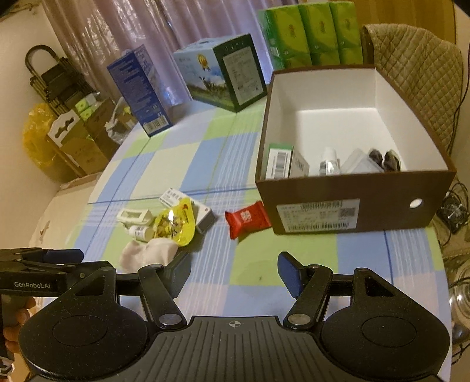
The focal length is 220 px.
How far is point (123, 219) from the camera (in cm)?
41.1
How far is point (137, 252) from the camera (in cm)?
29.5
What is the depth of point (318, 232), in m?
0.297
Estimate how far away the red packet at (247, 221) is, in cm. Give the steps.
True size ~ 3.7 cm
Edge pixels: (243, 208), (251, 231)
Apparent size = sqrt((251 - 243)**2 + (231 - 208)**2) = 24 px
Depth = focal length * true size / apparent size = 220 * 3.7 / 24 = 33.9 cm
